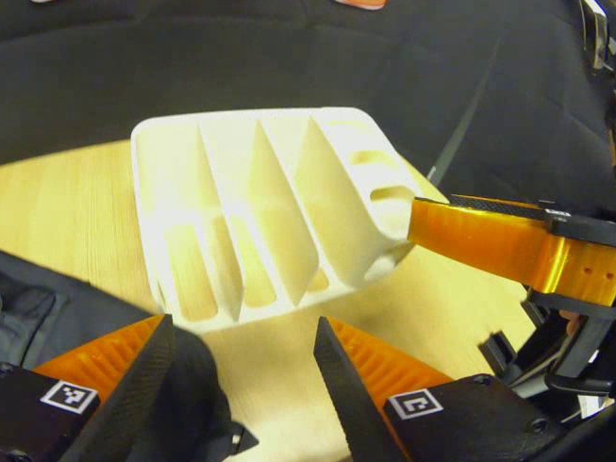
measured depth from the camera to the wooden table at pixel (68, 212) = 41.6 centimeters
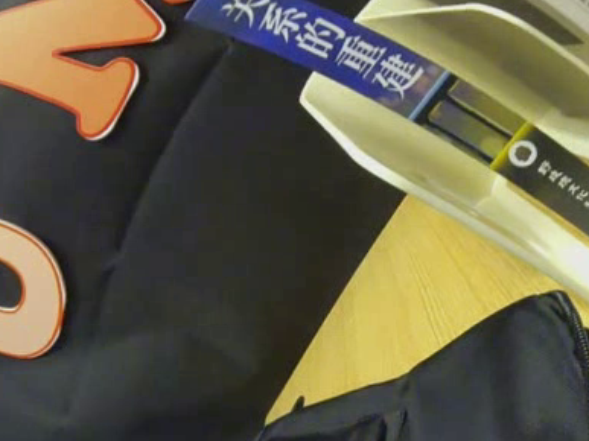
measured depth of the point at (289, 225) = 70.8 centimeters
